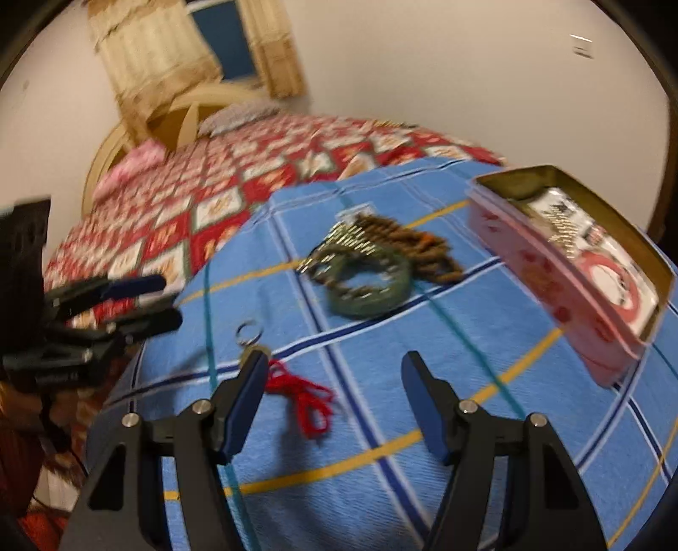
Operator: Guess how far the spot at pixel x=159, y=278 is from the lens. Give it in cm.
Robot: 18.4 centimeters
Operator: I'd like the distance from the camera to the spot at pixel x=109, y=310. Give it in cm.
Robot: 24.9 centimeters
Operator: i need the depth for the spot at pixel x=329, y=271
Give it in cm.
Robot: 19.0 centimeters
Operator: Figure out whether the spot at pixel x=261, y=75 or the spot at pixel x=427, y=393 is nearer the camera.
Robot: The spot at pixel x=427, y=393
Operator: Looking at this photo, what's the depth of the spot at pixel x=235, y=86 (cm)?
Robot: 143.7 centimeters
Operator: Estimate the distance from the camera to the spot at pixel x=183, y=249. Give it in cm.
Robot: 30.3 centimeters
